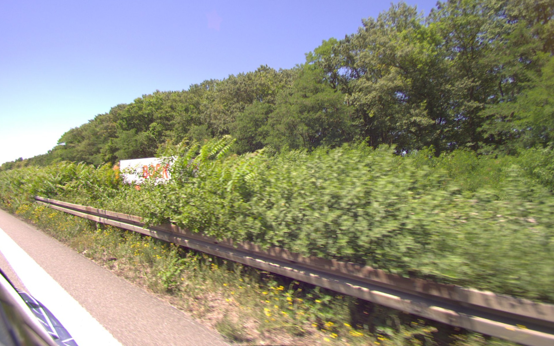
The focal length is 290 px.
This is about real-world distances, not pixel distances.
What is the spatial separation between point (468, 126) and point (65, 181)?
141 feet

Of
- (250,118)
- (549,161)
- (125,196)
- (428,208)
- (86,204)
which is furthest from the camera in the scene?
(250,118)

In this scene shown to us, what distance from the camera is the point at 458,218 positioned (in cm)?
198

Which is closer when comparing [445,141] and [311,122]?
[445,141]

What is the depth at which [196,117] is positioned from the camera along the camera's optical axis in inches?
2332

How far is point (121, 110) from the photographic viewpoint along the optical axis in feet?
260

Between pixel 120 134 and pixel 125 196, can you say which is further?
pixel 120 134

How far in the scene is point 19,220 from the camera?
10021 mm

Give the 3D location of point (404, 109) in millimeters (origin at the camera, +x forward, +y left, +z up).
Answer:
(32733, -14961, 6898)

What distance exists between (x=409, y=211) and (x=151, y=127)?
73.4 meters

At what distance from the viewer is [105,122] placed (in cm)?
7980

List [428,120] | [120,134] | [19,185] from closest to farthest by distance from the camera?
[19,185]
[428,120]
[120,134]

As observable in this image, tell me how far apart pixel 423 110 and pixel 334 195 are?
33305mm

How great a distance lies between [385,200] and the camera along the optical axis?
2554mm

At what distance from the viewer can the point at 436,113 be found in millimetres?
34230

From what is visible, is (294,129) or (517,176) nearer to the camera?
(517,176)

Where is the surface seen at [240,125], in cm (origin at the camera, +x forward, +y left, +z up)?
(4382, 490, 687)

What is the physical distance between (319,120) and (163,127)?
149 feet

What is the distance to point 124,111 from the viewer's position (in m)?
73.4

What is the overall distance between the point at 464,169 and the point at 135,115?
71.3 m

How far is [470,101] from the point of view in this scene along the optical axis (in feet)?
123

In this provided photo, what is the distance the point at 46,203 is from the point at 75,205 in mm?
3404

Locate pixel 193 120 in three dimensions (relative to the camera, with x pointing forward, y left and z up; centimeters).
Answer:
(6099, 1686, 1056)
